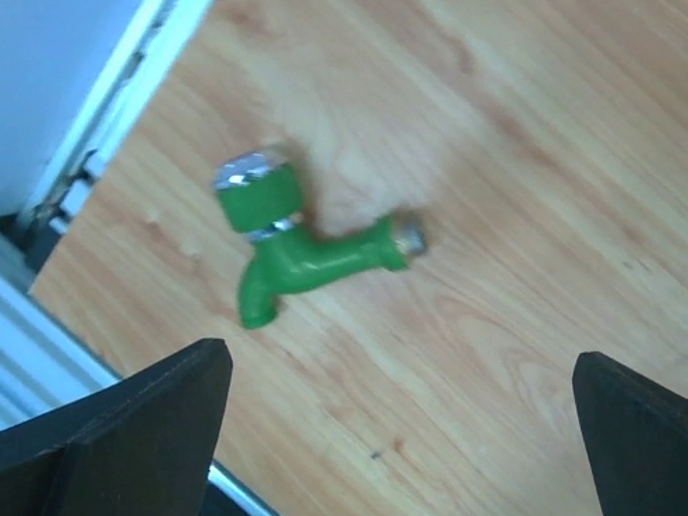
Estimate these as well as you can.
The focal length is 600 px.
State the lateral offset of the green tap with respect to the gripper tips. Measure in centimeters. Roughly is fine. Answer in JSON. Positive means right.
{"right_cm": -5}
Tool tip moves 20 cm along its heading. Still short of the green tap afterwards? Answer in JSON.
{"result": false}
